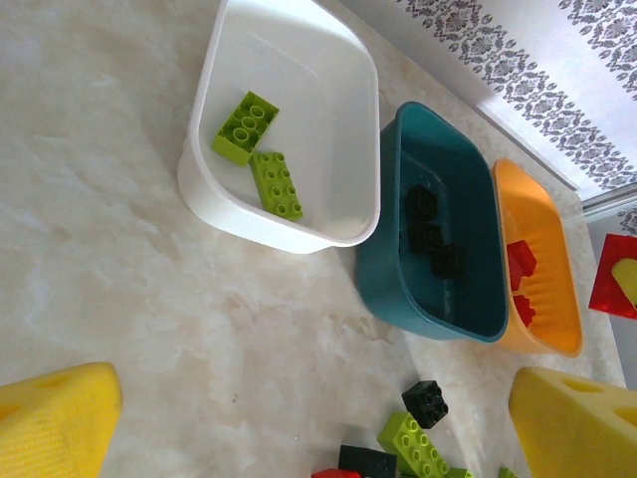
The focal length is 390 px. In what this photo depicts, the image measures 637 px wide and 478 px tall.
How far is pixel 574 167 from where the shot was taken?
0.793m

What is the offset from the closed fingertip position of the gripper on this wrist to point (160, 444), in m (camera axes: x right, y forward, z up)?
(-0.093, 0.143, -0.089)

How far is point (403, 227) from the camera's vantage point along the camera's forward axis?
438 millimetres

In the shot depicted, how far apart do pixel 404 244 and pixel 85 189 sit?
0.307 meters

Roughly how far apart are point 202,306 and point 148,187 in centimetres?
9.5

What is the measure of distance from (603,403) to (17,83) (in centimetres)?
33.7

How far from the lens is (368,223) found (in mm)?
315

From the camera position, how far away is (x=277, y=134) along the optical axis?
372 millimetres

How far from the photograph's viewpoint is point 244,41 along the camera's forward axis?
1.239ft

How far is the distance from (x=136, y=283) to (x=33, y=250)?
0.061 metres

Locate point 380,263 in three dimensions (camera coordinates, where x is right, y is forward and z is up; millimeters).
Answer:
(59, 337, -18)

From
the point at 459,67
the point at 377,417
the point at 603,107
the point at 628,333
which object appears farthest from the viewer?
the point at 628,333

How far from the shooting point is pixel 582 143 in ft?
2.418

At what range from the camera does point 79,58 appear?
0.285m

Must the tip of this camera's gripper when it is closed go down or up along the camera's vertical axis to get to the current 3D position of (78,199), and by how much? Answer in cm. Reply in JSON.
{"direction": "up", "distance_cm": 6.2}

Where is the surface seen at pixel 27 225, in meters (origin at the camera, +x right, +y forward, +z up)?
(-0.171, 0.233, 0.010)

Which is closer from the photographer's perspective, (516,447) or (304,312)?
(304,312)

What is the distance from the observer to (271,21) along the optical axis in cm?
37.7

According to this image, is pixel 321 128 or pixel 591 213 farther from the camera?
pixel 591 213

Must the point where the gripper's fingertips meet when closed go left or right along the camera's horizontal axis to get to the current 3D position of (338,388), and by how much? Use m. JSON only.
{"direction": "right", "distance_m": 0.022}

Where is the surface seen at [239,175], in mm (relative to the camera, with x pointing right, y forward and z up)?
(-61, 332, 56)

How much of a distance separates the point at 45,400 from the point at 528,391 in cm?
9.9

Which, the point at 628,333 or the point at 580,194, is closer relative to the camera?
the point at 628,333

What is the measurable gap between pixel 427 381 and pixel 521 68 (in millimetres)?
524

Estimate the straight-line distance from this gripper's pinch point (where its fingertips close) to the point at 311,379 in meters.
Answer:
0.232

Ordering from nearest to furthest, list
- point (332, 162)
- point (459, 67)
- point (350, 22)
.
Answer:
point (332, 162), point (350, 22), point (459, 67)

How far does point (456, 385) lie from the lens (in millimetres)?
411
